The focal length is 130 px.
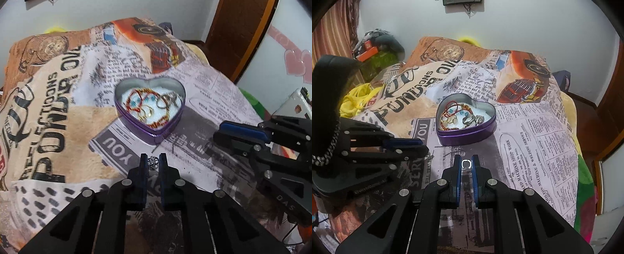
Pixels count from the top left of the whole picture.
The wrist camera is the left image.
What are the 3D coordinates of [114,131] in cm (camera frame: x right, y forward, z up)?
(-5.5, 16.4, -0.6)

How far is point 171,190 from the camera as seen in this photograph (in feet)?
0.255

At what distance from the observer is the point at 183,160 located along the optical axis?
0.483 ft

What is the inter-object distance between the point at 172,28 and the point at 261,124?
1.769 meters

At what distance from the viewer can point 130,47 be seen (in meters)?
0.255

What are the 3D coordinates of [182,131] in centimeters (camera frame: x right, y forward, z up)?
(3.5, 17.3, -0.6)

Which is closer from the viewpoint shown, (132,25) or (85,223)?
(85,223)

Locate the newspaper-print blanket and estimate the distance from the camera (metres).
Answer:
(206, 90), 0.222 metres

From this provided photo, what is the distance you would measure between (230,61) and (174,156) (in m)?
1.931

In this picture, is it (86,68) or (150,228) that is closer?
(150,228)

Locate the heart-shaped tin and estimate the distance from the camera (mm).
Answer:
(154, 132), 140 mm

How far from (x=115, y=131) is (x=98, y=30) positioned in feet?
1.987

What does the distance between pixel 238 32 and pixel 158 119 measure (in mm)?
1892

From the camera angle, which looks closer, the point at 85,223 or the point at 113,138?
the point at 85,223

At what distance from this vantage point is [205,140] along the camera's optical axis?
0.535 ft

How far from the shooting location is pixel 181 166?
14.3 cm

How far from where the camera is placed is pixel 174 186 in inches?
3.12

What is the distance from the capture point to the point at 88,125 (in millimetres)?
156

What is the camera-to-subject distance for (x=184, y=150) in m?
0.155
